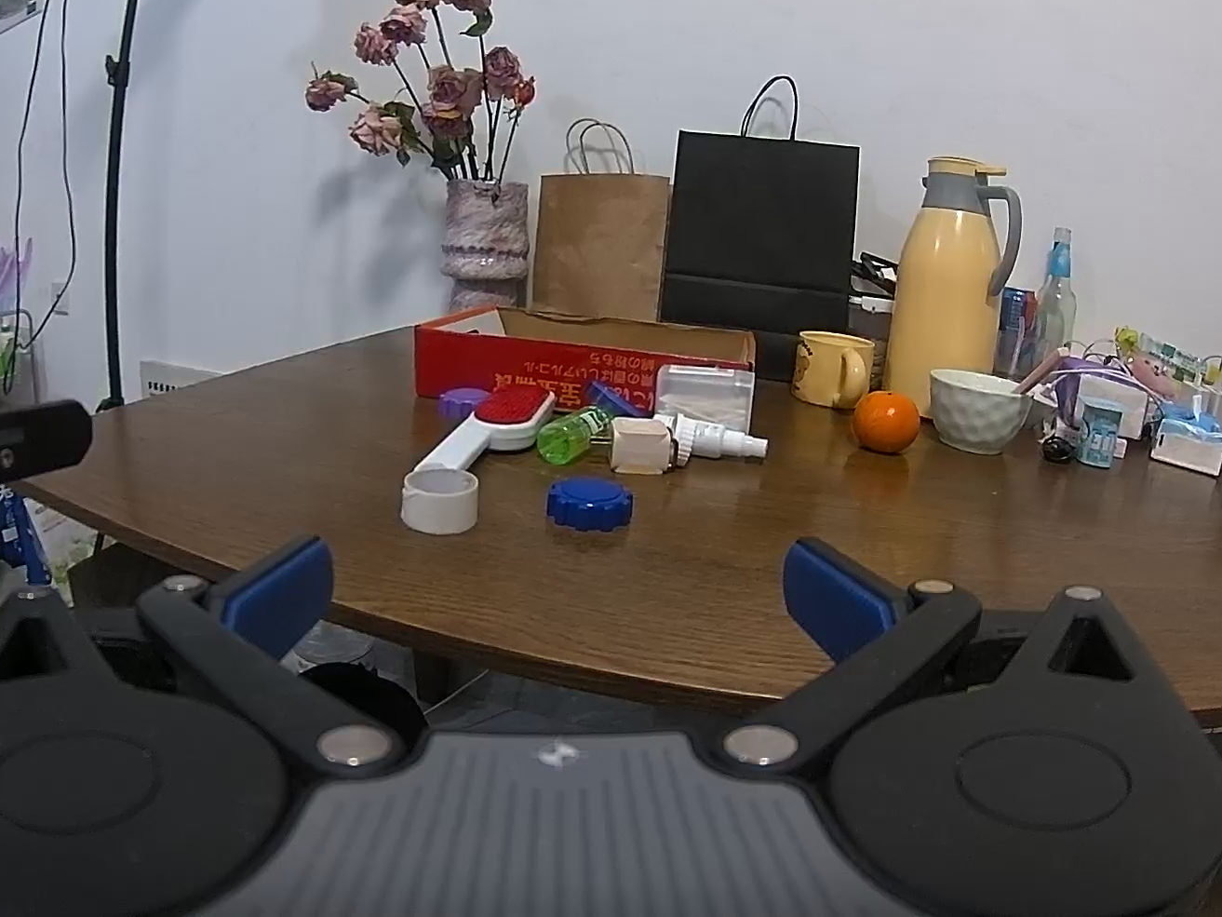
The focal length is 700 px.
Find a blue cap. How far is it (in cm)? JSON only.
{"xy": [582, 503], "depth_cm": 41.3}
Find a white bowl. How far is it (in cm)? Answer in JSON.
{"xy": [979, 411], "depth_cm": 58.4}
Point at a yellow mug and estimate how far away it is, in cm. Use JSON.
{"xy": [835, 364], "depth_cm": 75.0}
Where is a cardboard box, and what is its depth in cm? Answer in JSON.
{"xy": [489, 347], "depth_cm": 65.8}
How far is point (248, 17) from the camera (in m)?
1.175
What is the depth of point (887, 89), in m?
0.878
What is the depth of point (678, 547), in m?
0.394
